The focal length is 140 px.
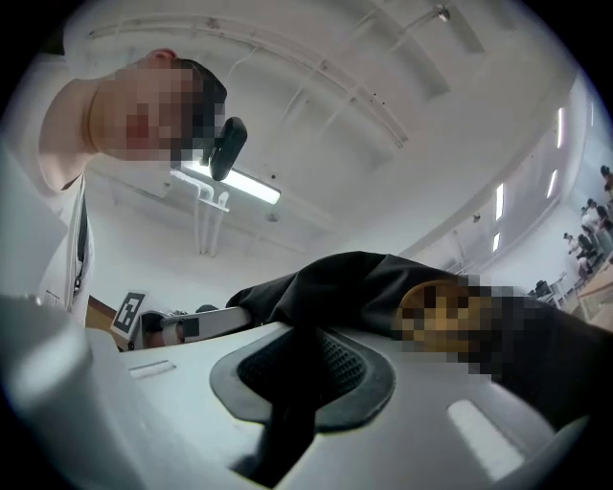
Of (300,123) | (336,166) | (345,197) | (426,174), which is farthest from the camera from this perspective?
(345,197)

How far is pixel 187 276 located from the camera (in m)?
2.059

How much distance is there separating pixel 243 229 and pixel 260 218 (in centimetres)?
39.9

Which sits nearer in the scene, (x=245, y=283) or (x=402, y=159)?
(x=402, y=159)

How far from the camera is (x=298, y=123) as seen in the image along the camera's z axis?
5.037 ft

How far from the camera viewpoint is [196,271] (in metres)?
2.191

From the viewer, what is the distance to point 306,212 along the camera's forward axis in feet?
7.608

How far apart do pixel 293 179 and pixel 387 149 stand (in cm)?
145.2

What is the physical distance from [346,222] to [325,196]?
1.857 ft

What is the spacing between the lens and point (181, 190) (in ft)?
6.694

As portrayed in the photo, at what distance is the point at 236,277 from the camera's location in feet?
8.272

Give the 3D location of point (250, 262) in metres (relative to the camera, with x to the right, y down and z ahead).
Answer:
(-1.122, 0.264, 2.826)

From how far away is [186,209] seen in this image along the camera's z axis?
91.02 inches

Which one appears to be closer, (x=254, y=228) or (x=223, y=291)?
(x=223, y=291)

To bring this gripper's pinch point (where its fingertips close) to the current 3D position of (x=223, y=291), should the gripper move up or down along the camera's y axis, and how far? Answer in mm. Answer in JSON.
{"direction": "down", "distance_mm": 668}

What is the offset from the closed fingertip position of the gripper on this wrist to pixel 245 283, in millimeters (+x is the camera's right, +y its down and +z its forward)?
(-1111, 580, 2440)

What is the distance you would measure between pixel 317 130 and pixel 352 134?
1.620 feet

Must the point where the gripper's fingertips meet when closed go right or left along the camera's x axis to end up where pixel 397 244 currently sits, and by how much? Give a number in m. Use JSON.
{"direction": "right", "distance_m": 0.999}

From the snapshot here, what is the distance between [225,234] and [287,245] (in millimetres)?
1236

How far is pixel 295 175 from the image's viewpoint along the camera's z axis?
2.062m

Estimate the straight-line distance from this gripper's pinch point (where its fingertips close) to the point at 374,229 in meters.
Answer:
1.924

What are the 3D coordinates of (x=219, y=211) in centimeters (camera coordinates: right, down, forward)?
(-115.6, -52.1, 175.1)

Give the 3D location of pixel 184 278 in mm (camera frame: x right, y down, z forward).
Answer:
(-2059, 480, 2019)

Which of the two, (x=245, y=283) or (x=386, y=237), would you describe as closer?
(x=386, y=237)

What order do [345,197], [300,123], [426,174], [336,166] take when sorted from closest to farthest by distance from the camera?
[426,174] < [300,123] < [336,166] < [345,197]

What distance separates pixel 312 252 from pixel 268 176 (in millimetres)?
1630

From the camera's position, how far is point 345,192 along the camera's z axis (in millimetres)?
2324
